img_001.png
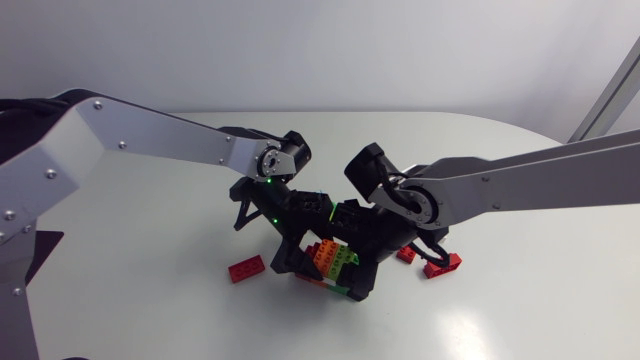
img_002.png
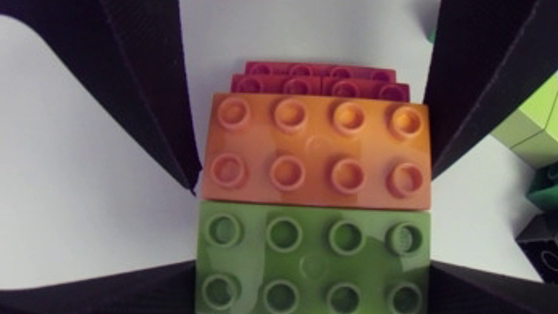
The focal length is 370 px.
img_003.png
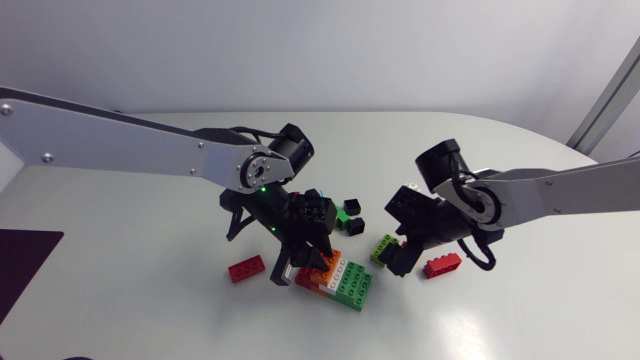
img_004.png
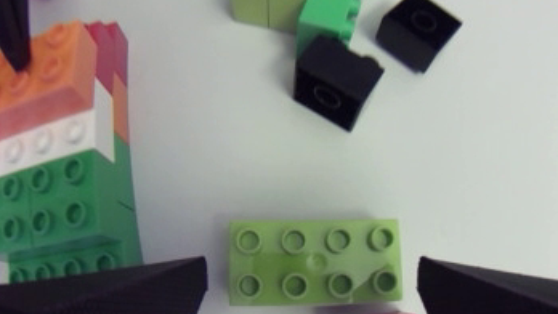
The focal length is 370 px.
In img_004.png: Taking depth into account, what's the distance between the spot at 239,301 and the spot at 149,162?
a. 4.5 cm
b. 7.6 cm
b.
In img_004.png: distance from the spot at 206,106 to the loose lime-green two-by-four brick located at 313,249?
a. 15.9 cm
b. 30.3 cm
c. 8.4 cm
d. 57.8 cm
c.
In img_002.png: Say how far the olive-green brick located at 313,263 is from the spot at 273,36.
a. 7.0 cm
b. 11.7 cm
b.
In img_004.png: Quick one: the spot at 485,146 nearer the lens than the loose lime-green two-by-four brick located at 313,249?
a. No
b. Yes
a.
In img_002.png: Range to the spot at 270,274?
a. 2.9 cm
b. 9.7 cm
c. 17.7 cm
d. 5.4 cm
b.
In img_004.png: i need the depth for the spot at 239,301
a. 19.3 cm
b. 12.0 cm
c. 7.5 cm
b.
